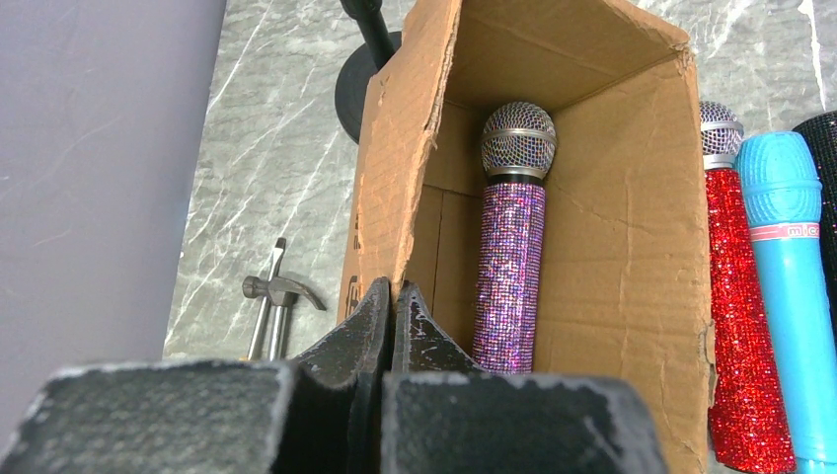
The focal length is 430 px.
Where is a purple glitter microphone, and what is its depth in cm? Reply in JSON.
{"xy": [518, 133], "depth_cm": 27.1}
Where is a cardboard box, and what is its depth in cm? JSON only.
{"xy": [588, 58], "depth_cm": 23.0}
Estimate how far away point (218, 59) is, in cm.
40.6
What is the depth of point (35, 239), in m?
0.28
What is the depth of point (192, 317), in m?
0.36
